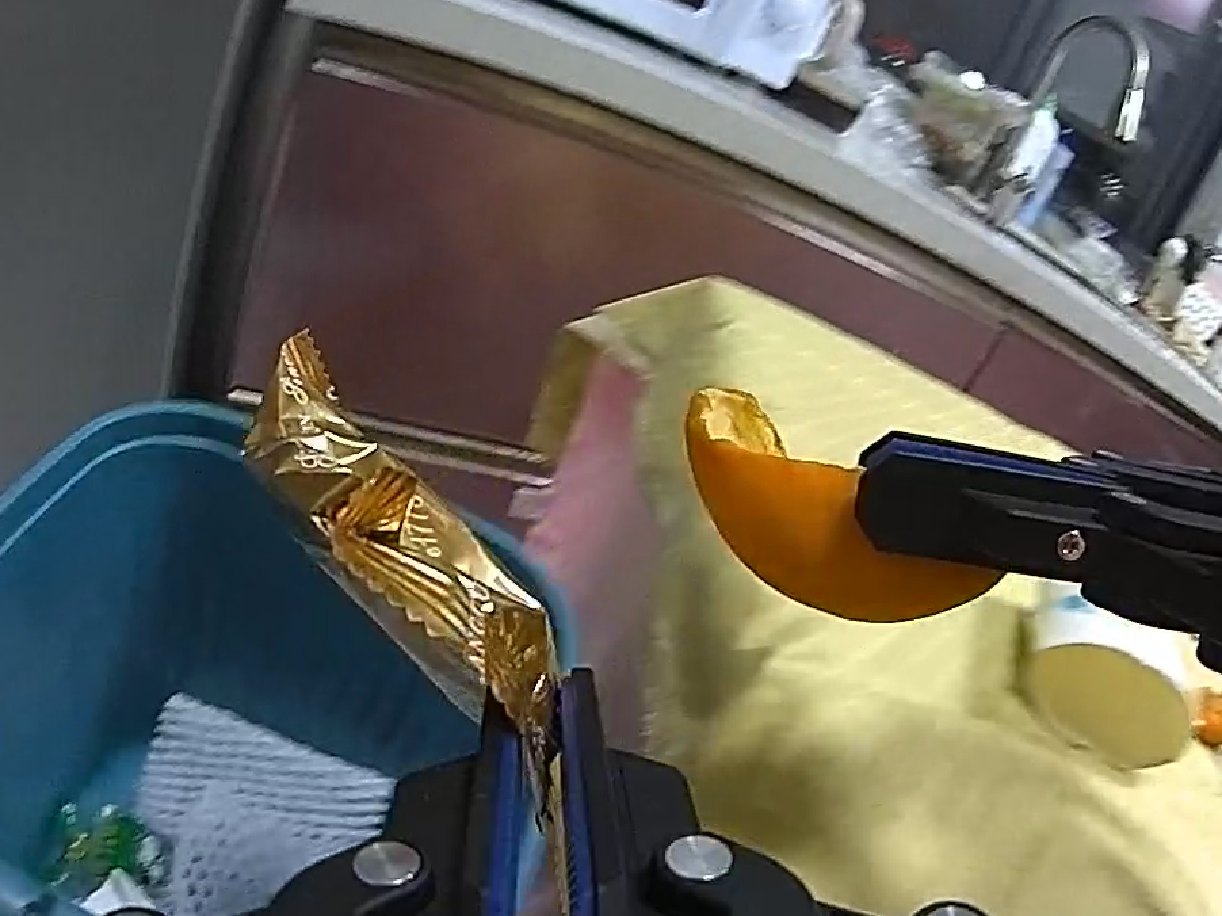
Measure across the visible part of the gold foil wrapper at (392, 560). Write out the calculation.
True size ≈ 2.4 cm
Endpoints: (351, 596), (453, 508)
Apparent size = √((453 - 351)² + (596 - 508)²) = 135 px
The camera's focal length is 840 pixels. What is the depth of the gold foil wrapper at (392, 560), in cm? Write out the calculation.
Depth = focal length × true size / apparent size = 840 × 2.4 / 135 = 14.9 cm
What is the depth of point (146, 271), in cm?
51.6
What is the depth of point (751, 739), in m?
0.212
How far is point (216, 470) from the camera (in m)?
0.301
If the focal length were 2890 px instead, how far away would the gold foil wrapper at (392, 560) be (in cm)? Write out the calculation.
Depth = focal length × true size / apparent size = 2890 × 2.4 / 135 = 51.4 cm
